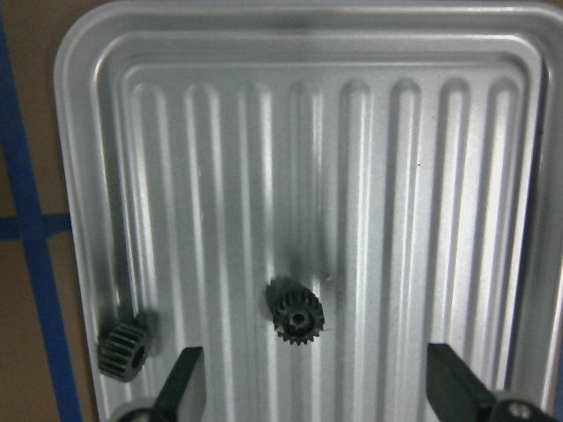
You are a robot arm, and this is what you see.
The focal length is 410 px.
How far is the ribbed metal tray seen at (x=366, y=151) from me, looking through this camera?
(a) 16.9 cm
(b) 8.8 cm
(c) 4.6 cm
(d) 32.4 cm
a
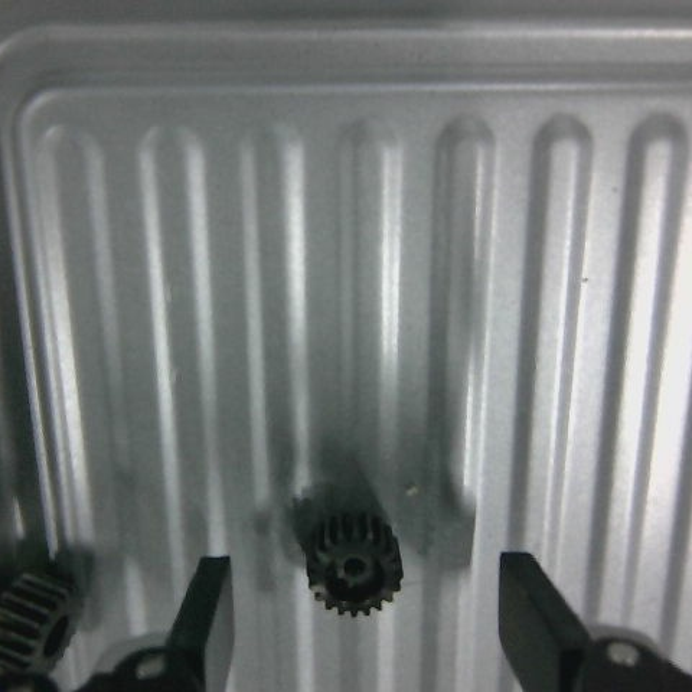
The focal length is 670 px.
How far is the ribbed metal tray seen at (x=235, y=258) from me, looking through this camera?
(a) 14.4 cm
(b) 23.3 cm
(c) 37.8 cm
a
